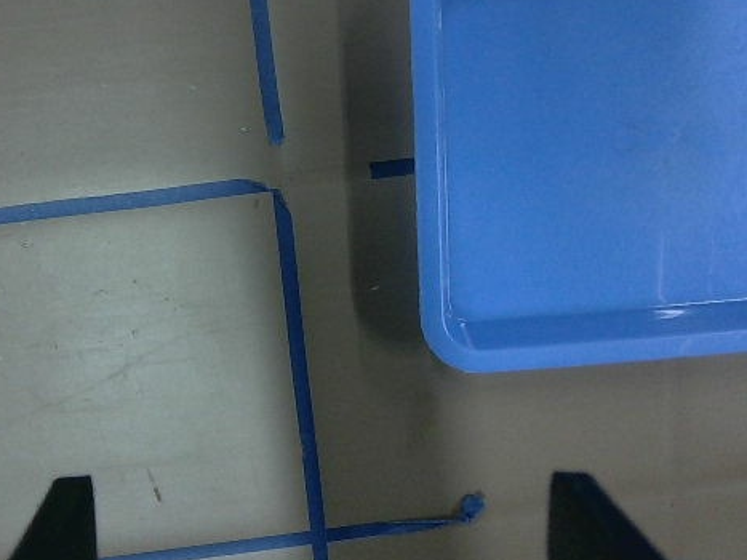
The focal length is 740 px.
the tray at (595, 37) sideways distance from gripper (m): 0.182 to the right
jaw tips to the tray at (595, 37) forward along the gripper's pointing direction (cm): 30.4
